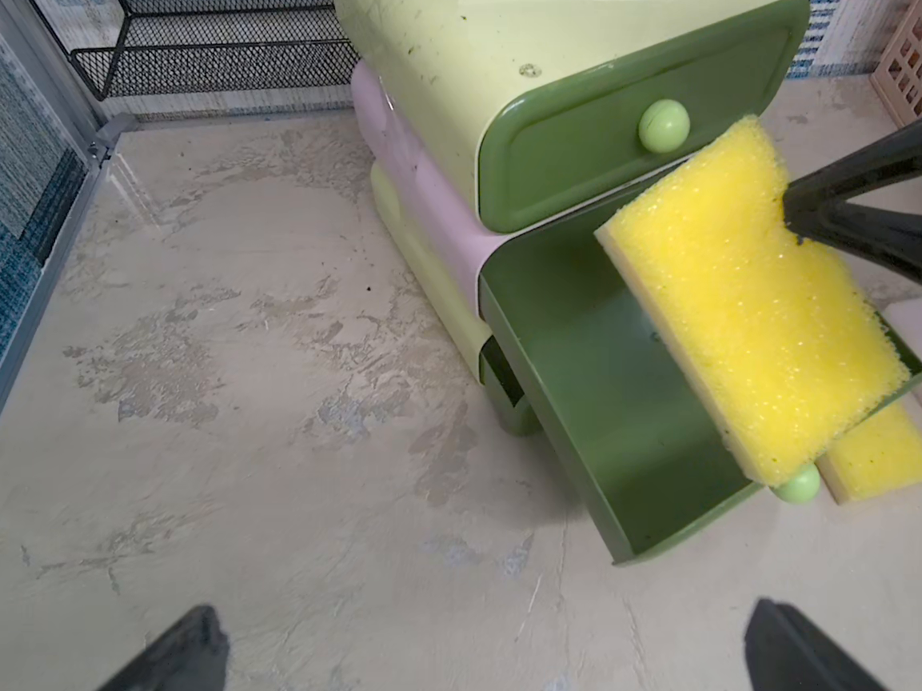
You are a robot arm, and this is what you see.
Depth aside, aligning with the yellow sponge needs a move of 3.7 inches to the right and 0.2 inches up.
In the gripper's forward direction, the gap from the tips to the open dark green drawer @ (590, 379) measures 8.1 inches.
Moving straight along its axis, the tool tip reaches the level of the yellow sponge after 4.6 inches.
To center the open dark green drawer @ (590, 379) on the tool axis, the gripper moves 2.2 inches to the right and 3.1 inches down.
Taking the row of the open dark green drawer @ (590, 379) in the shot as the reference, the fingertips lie below it.
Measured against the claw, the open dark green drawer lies right.
